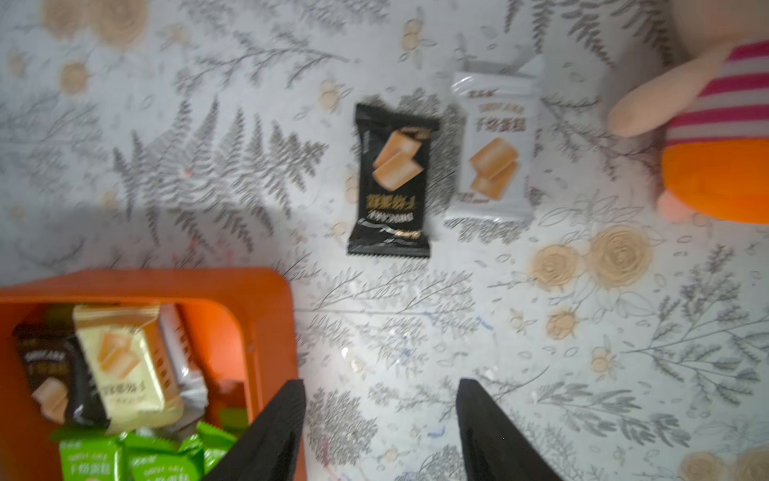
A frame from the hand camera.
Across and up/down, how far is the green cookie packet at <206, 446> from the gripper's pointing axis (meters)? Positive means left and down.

[0.120, 0.113]

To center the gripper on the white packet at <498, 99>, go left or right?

right

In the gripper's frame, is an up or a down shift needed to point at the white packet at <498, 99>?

up

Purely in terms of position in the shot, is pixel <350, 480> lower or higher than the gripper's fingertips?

lower

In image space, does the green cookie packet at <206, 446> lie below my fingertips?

yep

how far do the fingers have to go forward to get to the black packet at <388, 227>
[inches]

3.5

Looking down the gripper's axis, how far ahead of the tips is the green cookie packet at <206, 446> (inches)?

1.7

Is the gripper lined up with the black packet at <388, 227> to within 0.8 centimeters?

nope

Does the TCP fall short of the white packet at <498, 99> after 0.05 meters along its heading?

yep

